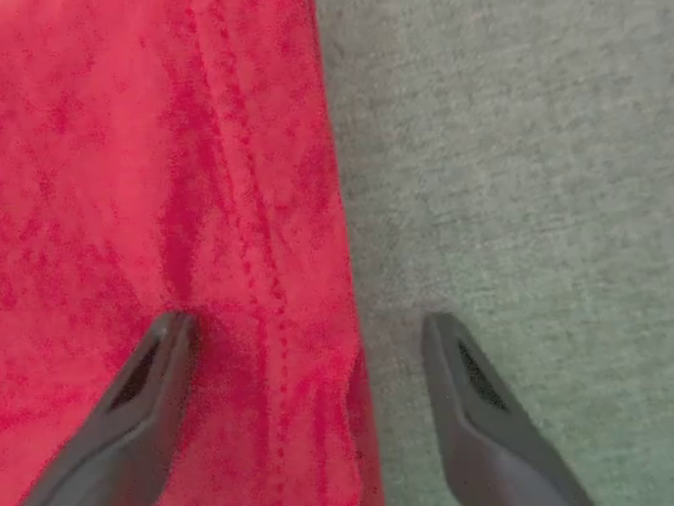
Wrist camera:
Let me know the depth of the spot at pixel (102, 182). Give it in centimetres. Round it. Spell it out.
ten centimetres

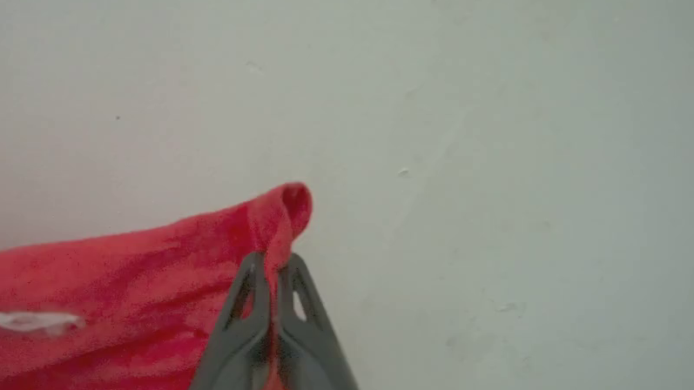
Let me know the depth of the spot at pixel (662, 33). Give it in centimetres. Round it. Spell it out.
seventeen centimetres

